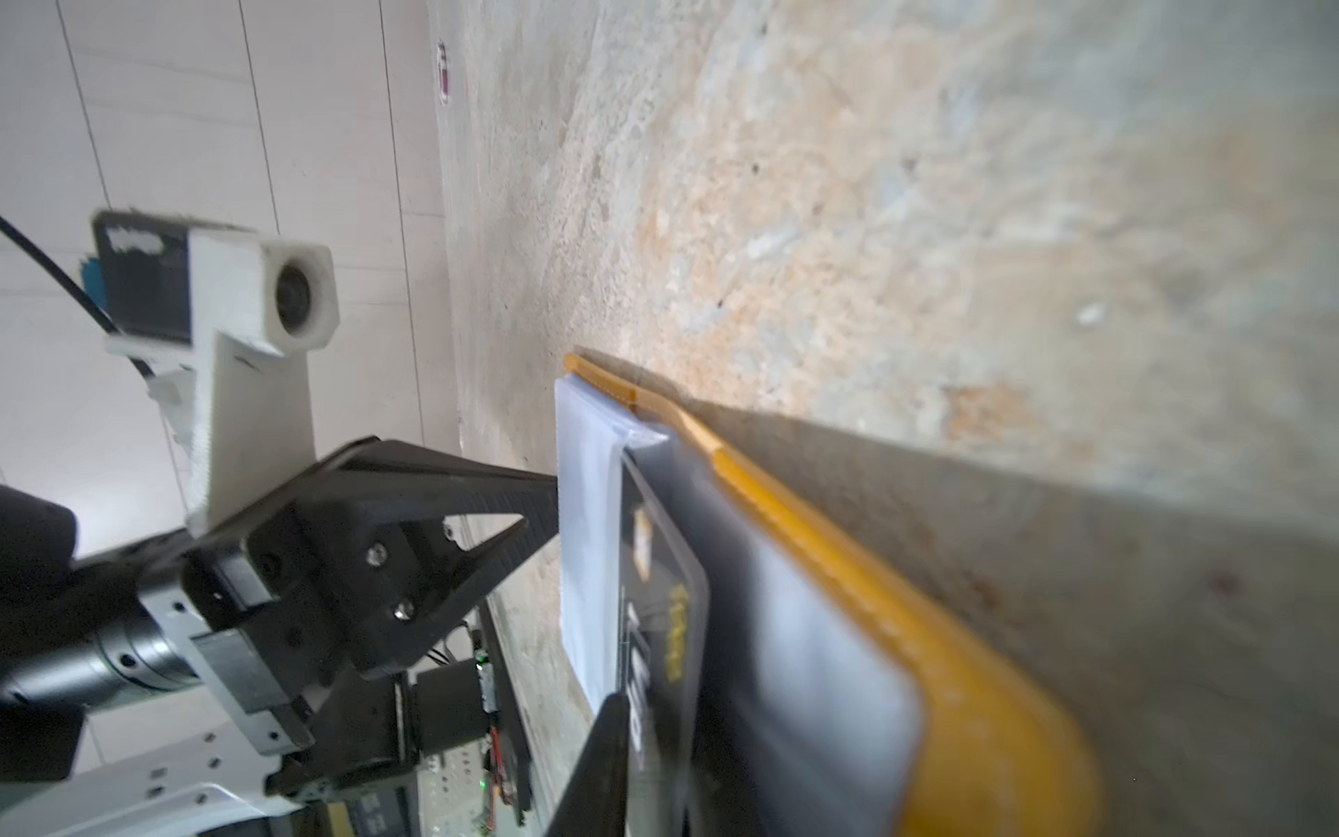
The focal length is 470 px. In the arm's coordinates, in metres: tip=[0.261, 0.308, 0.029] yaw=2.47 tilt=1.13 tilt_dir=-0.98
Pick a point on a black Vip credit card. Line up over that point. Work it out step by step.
Black Vip credit card: pixel (662, 579)
Spot straight below the gripper: (722, 685)
Offset right in the image ≈ 0.007 m, after correcting for the viewing angle (in raw pixels, the point is left of the landing spot)
Offset up in the image ≈ 0.030 m
Image right, in the arm's axes = (cos(yaw), sin(yaw)) = (cos(2.47), sin(2.47)) = (-0.783, 0.622)
Image up, in the arm's axes = (-sin(yaw), cos(yaw)) = (-0.622, -0.783)
Move = offset right × image right + offset up × image up = 0.007 × (-0.783, 0.622) + 0.030 × (-0.622, -0.783) = (-0.024, -0.019) m
Goal = tip + move = (0.261, 0.308) + (-0.024, -0.019) = (0.237, 0.289) m
Distance to move = √((-0.024)² + (-0.019)²) = 0.031 m
Lined up before the move (within 0.02 m)? 0.031 ≥ 0.02, so no
